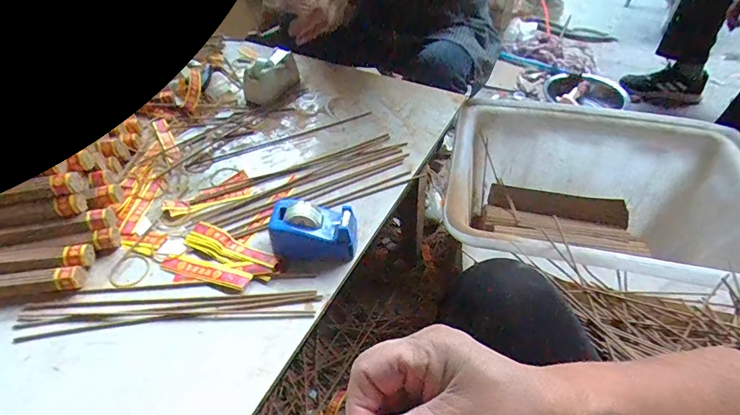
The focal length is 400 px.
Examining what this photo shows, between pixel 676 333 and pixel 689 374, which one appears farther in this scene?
pixel 676 333

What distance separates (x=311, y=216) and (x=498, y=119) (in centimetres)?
61.9

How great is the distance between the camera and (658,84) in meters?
1.433

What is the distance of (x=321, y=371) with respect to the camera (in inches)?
31.99

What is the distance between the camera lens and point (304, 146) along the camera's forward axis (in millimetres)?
640

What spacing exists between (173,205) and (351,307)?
1.582 ft

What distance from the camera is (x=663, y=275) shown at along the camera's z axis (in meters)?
0.598

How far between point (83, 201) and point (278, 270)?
0.263 metres

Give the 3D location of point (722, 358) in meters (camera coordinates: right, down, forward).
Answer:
(0.221, 0.095, 0.249)

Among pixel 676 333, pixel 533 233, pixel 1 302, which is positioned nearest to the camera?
pixel 1 302

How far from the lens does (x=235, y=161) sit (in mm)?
610

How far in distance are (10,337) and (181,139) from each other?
0.346m

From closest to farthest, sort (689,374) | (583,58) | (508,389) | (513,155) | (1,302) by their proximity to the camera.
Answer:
(508,389), (689,374), (1,302), (513,155), (583,58)

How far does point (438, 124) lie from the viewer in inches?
26.33

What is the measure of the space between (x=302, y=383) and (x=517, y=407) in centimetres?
69.4

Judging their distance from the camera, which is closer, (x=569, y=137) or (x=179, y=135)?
(x=179, y=135)

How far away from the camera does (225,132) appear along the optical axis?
2.177ft

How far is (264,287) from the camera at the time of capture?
45.0 centimetres

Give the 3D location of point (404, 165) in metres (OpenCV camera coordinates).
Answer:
(0.052, -0.063, 0.598)

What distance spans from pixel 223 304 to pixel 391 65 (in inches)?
34.69

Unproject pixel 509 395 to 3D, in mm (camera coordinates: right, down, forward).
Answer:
(63, 85, 181)

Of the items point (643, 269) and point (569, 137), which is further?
point (569, 137)

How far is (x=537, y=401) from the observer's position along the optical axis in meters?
0.182
